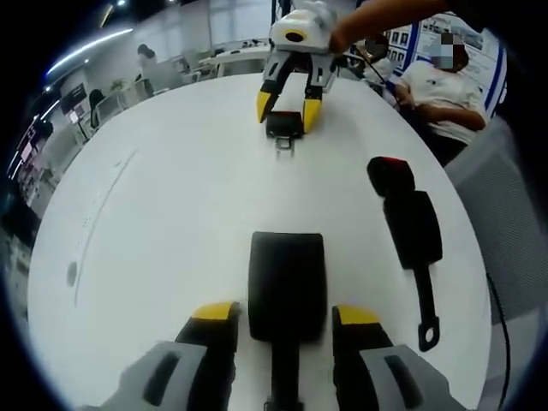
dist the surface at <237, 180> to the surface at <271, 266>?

11.8 centimetres

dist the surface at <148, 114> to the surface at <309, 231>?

54.2 centimetres

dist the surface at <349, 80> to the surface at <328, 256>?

63.4 centimetres

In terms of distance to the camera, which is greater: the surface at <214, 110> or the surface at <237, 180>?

The surface at <214, 110>

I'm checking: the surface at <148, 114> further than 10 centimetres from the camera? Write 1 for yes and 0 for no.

1

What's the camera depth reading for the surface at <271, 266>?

10.8 centimetres

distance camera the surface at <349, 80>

46.1 centimetres

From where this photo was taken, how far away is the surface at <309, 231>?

15.9 centimetres

